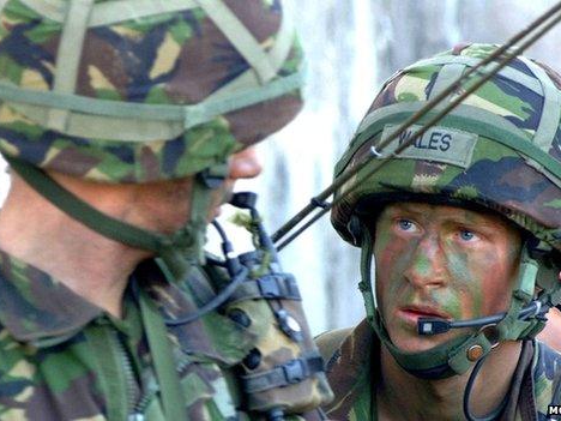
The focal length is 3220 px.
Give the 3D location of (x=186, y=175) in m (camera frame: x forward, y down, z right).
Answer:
(5.22, -0.06, -0.15)

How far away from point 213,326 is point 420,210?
182 cm

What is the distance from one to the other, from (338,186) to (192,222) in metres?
1.26

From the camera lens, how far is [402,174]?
742cm

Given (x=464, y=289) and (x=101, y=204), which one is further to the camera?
(x=464, y=289)

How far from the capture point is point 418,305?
289 inches

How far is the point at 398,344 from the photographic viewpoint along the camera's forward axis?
24.3 feet

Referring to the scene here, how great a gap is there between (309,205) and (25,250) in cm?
157

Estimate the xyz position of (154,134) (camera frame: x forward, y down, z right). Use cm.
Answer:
(519, -12, -20)

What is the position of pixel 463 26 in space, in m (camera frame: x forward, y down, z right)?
(21.58, -1.23, 1.23)

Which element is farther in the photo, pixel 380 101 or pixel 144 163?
pixel 380 101

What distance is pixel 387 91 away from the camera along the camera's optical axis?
7810mm

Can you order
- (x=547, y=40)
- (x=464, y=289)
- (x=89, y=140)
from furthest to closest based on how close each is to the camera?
(x=547, y=40) > (x=464, y=289) > (x=89, y=140)

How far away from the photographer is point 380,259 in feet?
24.8

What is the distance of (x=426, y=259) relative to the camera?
734cm

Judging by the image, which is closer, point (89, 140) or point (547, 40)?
point (89, 140)

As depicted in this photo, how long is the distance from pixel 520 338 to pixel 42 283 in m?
2.77

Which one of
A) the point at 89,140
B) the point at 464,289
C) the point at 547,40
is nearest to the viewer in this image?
the point at 89,140

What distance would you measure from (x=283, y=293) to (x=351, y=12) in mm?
11017

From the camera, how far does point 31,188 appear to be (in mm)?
5314

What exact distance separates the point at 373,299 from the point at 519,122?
541mm

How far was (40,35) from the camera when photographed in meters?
5.13

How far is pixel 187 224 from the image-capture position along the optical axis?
534cm
